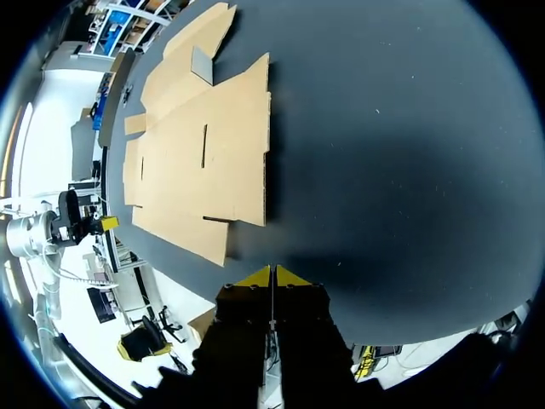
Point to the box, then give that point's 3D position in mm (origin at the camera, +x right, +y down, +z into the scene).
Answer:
(205,153), at (-68, -50, 163)

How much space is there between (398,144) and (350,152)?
0.033 m

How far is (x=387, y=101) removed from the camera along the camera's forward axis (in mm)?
85

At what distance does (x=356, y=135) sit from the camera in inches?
3.88

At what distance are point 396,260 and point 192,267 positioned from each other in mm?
205

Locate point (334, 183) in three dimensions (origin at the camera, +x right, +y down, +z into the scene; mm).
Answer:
(37, -13, 108)

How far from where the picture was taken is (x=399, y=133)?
84mm

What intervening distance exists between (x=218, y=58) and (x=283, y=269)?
9.02 inches

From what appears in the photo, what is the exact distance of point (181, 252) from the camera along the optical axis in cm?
20.0

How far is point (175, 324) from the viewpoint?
2060mm

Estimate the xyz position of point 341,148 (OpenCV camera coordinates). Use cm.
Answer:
(4.2, -3.6, 10.4)

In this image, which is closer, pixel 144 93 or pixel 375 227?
pixel 375 227

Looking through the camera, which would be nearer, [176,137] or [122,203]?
[176,137]

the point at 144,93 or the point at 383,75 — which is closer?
the point at 383,75

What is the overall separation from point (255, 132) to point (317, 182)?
0.062m

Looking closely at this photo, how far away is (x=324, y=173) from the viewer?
0.110 meters

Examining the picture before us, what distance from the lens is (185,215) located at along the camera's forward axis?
0.610 ft

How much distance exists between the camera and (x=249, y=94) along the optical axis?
0.132m
